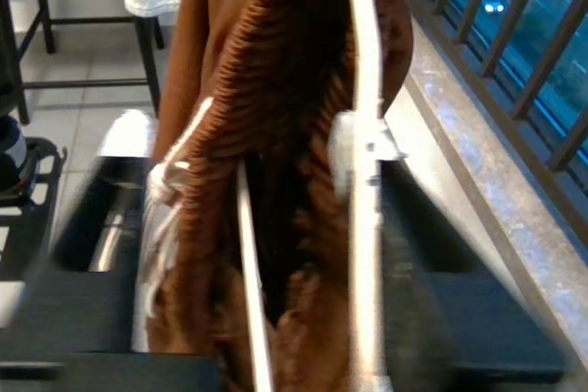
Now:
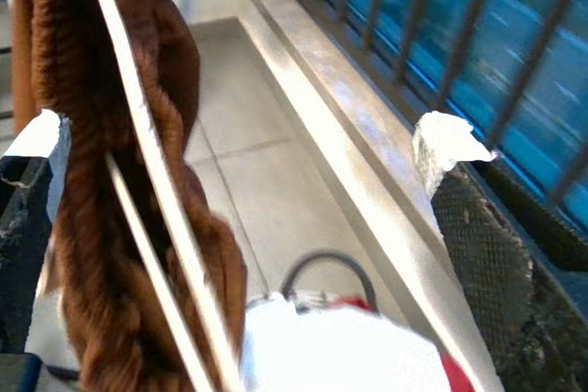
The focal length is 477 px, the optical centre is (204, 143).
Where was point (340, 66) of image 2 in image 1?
[451, 89]
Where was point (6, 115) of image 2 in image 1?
[94, 83]
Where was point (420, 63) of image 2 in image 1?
[550, 100]
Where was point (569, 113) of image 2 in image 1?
out of view
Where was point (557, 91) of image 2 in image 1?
out of view
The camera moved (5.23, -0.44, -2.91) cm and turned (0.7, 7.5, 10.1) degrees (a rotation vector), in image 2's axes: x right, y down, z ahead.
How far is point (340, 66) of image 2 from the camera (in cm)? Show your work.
In image 1: (451, 89)
Lens distortion: small
With the camera's turn undone = (451, 89) rotated by (-0.7, -7.5, -10.1) degrees = (365, 63)
Parallax in x = 365 - 340 = 25 px
Pixels from centre = 365 - 204 = 161 px
Depth = (focal length * move right - pixels from centre * move ahead) / parallax = (477 * 5.23 - 161 * (-2.91)) / 25 = (2494.71 - (-468.51)) / 25 = 2963.22 / 25 = 118.5 cm
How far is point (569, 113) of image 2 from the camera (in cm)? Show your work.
In image 1: out of view, so can't triangulate
Estimated depth ≈ 63.4 cm
